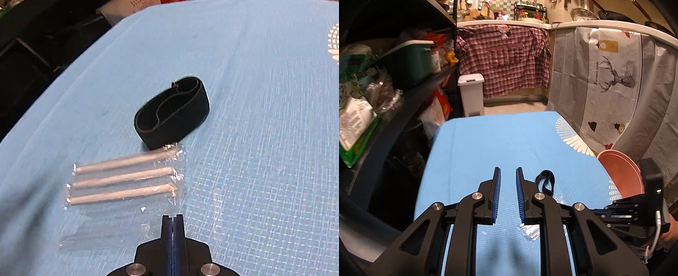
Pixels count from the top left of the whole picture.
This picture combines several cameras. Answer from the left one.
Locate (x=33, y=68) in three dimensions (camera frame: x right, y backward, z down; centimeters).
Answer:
(-32.7, -49.6, -17.6)

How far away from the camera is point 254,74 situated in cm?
21.2

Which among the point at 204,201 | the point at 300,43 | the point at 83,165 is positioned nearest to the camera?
the point at 204,201

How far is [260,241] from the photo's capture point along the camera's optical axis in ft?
0.38

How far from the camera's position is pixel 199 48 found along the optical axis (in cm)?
27.5

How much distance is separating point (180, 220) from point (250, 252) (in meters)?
0.04

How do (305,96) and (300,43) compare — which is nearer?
(305,96)

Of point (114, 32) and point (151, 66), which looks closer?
point (151, 66)

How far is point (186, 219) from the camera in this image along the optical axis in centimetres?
14.2

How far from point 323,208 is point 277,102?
0.10 metres

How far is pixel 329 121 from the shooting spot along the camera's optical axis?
0.494 ft

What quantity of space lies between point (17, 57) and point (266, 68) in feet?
1.72

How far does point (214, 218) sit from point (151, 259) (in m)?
0.06

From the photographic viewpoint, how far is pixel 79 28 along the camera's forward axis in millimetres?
538

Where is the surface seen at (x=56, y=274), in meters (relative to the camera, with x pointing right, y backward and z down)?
(-0.085, -0.142, 0.099)

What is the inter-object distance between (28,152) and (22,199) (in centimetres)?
6.9

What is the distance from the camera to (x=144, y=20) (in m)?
0.41

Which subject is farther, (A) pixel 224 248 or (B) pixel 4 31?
(B) pixel 4 31

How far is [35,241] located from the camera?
6.59 inches

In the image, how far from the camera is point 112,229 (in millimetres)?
154

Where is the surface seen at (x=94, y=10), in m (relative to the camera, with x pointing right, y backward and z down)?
(-0.197, -0.554, -0.346)

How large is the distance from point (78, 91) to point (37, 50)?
0.32 m

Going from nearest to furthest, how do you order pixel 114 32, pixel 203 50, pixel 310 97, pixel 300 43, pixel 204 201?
pixel 204 201 → pixel 310 97 → pixel 300 43 → pixel 203 50 → pixel 114 32
